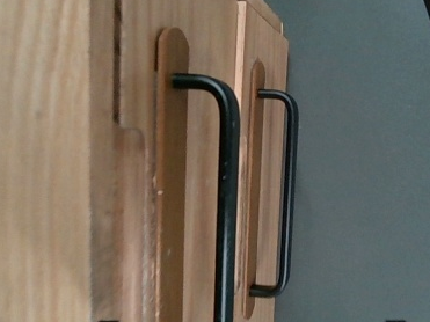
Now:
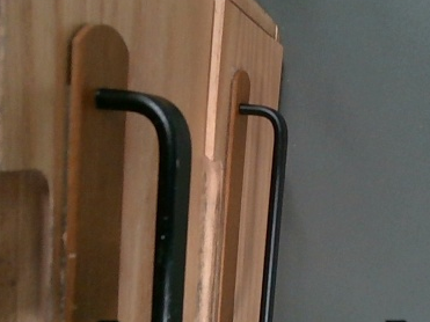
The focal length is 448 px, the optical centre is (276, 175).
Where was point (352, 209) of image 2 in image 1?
[353, 180]
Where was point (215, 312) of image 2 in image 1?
[242, 263]
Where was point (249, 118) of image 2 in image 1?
[265, 101]
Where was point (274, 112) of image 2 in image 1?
[286, 95]
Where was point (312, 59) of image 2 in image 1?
[314, 51]
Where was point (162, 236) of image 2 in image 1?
[224, 177]
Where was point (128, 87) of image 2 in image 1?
[187, 73]
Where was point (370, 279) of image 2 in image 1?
[370, 241]
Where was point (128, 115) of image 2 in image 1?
[189, 94]
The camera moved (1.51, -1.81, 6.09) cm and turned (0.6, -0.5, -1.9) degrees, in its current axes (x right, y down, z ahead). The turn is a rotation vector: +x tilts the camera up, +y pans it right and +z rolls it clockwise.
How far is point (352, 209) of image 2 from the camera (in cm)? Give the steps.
Same point in image 1: (353, 180)
Lens distortion: small
Without the rotation = (353, 180) rotated by (-0.6, 0.5, 1.9) degrees = (357, 187)
Shift in y = 187 - 209 = -22 px
Pixels from centre = 187 - 175 = 12 px
Depth = (focal length · move down - pixels from centre · move ahead) / shift = (448 · (-1.81) - 12 · 6.09) / (-22) = (-810.88 - 73.08) / (-22) = -883.96 / (-22) = 40.2 cm
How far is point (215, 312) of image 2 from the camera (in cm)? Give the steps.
Same point in image 1: (242, 263)
Lens distortion: small
Without the rotation = (242, 263) rotated by (-0.6, 0.5, 1.9) degrees = (243, 267)
Shift in y = 267 - 312 = -45 px
Pixels from centre = 267 - 175 = 92 px
Depth = (focal length · move down - pixels from centre · move ahead) / shift = (448 · (-1.81) - 92 · 6.09) / (-45) = (-810.88 - 560.28) / (-45) = -1371.16 / (-45) = 30.5 cm
